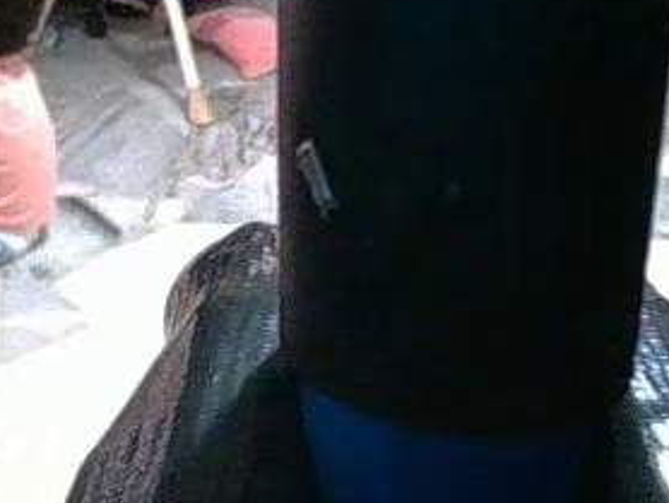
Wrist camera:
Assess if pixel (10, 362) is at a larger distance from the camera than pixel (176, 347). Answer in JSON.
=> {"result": true}
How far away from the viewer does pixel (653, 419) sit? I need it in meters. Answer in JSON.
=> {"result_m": 0.063}
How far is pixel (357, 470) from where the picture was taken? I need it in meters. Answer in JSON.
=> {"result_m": 0.061}
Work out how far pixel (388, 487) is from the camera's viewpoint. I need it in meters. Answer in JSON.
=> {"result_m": 0.061}
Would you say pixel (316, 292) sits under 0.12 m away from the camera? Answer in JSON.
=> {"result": true}
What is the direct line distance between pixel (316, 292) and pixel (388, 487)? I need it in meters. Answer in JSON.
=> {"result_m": 0.013}
